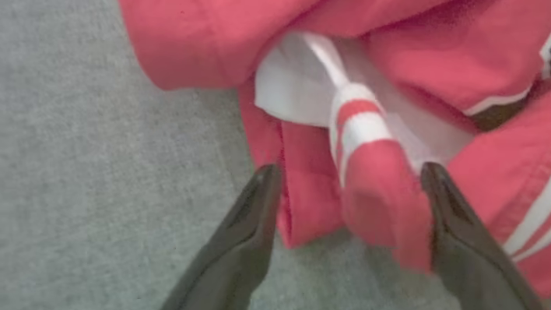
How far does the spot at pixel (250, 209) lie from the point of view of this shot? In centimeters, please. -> Around 9.2 cm
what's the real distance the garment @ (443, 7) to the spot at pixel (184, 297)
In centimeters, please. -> Around 10.3 cm
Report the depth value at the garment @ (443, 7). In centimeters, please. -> Around 10.7 cm
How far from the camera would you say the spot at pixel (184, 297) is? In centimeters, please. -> Around 7.1 cm
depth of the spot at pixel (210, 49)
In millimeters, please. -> Around 111 mm
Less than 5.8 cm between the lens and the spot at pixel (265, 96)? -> No
